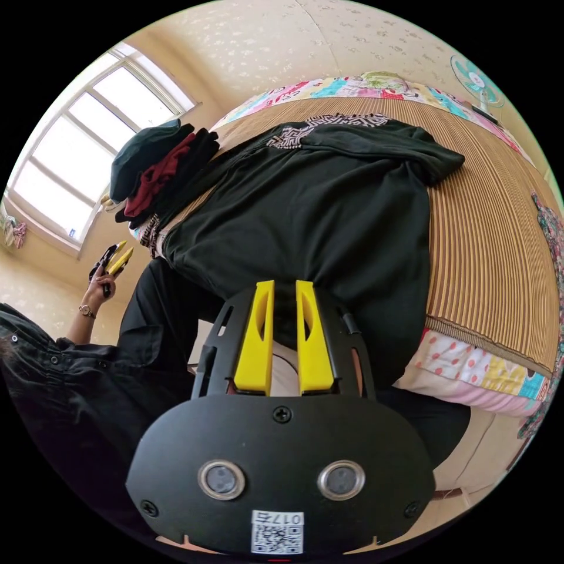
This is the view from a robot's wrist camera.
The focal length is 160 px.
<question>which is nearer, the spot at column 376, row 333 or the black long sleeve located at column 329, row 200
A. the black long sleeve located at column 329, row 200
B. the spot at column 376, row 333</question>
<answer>B</answer>
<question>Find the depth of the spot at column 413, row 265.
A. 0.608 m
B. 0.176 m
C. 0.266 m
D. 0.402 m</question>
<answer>B</answer>
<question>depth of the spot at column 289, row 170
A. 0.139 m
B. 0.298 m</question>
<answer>B</answer>
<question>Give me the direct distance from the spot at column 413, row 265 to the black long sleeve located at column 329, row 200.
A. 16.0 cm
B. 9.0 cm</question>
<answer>A</answer>
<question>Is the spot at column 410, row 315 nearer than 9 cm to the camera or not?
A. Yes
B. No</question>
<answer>B</answer>
